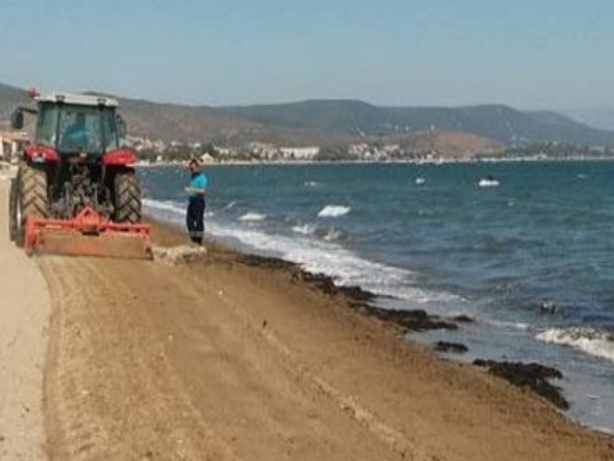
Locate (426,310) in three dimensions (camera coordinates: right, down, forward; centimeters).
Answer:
(168, 113, 1654)

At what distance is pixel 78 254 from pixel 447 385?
9.22m

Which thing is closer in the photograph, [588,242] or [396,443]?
[396,443]

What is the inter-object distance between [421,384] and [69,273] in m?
6.98

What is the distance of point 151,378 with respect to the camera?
343 inches

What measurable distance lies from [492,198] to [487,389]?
52311 millimetres

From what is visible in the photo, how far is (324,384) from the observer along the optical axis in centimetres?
938

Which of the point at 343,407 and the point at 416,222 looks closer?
the point at 343,407

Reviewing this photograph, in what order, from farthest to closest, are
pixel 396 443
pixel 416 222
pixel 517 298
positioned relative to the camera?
pixel 416 222
pixel 517 298
pixel 396 443

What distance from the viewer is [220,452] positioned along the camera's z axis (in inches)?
265

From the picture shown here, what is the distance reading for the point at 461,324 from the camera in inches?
593

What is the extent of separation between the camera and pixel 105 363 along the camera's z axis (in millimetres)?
9123

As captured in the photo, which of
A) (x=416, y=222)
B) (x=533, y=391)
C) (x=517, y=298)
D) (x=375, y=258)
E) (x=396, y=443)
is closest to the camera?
(x=396, y=443)

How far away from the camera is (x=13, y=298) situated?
41.1 ft

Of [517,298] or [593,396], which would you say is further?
[517,298]

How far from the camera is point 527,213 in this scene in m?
44.2

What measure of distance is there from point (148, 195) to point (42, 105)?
169 ft

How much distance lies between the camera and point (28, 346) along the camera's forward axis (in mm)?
9693

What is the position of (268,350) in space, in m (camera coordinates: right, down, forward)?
(-0.35, 1.09, 10.74)

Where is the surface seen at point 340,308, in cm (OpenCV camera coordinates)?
(46, 105, 1592)

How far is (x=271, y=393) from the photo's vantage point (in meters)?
8.69

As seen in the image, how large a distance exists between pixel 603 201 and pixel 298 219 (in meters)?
18.2

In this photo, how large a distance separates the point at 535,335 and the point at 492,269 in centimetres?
901
